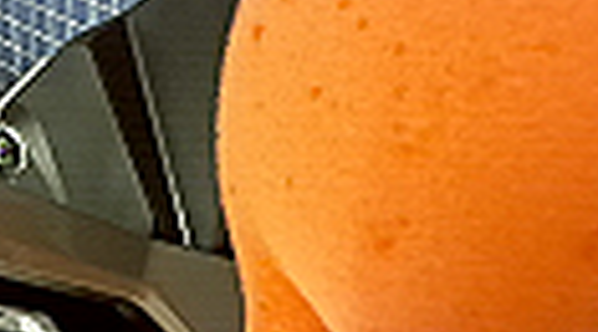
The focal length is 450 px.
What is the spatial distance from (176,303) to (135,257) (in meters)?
0.032

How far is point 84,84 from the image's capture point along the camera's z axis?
428 millimetres

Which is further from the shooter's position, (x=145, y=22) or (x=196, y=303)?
(x=145, y=22)

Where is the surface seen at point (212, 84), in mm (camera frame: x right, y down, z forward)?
(-76, -72, 395)

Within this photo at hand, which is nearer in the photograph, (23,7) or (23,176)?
(23,176)

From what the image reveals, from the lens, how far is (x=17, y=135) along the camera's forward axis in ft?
1.611

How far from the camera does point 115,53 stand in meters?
0.430

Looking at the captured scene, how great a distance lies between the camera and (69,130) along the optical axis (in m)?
0.457

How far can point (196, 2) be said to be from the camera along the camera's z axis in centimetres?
39.2

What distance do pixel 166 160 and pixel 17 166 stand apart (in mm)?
191

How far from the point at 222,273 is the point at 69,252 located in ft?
0.277

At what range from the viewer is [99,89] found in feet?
1.374

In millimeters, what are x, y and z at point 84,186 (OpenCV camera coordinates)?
(-219, 21, 465)

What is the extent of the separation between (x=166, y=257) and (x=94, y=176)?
0.827ft

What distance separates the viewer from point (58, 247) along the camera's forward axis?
200 mm

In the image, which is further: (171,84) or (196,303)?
(171,84)

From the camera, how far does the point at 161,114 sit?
0.436m

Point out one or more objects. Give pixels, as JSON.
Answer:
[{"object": "sponge", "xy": [477, 155]}]
